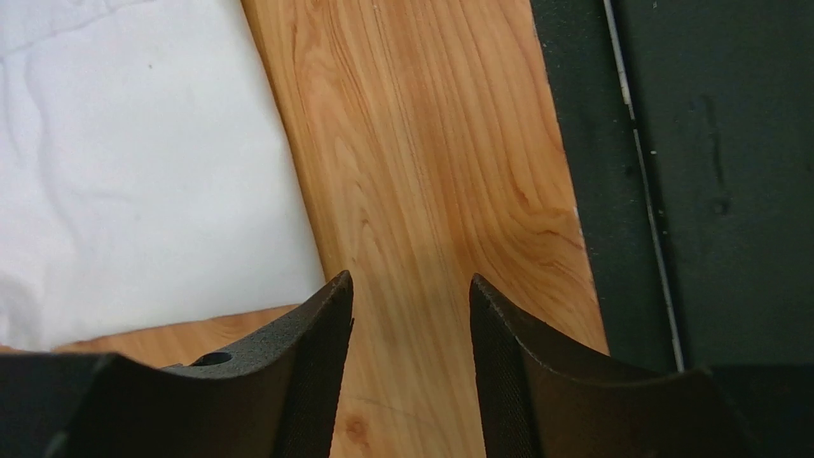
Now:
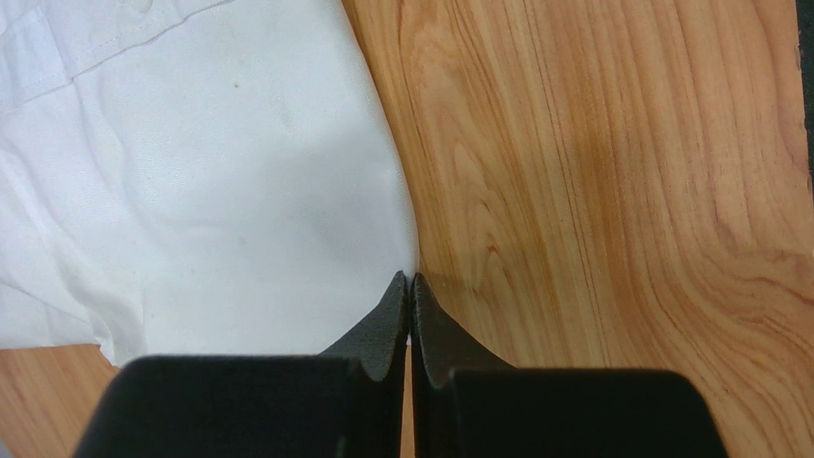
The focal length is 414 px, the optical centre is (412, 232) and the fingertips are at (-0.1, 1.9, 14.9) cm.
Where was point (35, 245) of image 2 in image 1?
out of view
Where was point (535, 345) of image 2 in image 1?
[401, 301]
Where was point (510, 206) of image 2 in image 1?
[377, 186]
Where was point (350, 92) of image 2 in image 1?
[244, 79]
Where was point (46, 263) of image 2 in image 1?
out of view
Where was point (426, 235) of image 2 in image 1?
[314, 214]
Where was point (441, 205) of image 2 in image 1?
[325, 186]
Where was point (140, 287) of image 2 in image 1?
[43, 265]
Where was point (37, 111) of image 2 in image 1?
out of view
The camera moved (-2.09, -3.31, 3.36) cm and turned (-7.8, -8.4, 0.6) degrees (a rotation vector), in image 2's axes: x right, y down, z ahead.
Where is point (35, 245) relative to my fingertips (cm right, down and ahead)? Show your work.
Same point in image 1: out of view, so can't triangulate
Depth by eye ≈ 24.5 cm
Right of the camera ≈ -22.7 cm
Down from the camera ≈ 0.8 cm
From the fingertips = (right, down, depth) − fingertips = (-22.7, 0.8, 24.5) − (-0.1, 1.9, 14.9) = (-22.6, -1.1, 9.6) cm
Between the fingers? no
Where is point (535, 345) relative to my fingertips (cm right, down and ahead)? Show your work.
Same point in image 1: (401, 301)
Lens distortion: small
With the camera's turn undone = (401, 301) rotated by (7.8, 8.4, -0.6) degrees = (462, 244)
Shift in y = 244 − 345 = -101 px
Pixels from centre = 244 − 232 = 12 px
Depth = (focal length × move down − pixels from centre × move ahead) ÷ shift = (414 × (-3.31) − 12 × 3.36) ÷ (-101) = (-1370.34 − 40.32) ÷ (-101) = -1410.66 ÷ (-101) = 14.0 cm
Right of the camera = (x − centre x) × depth ÷ focal length = (535 − 412) × 14.0 ÷ 414 = 4.2 cm
Down from the camera = (y − centre y) × depth ÷ focal length = (345 − 232) × 14.0 ÷ 414 = 3.8 cm
From the fingertips = (right, down, depth) − fingertips = (4.2, 3.8, 14.0) − (-0.1, 1.9, 14.9) = (4.3, 1.9, -0.9) cm
Between the fingers? maybe
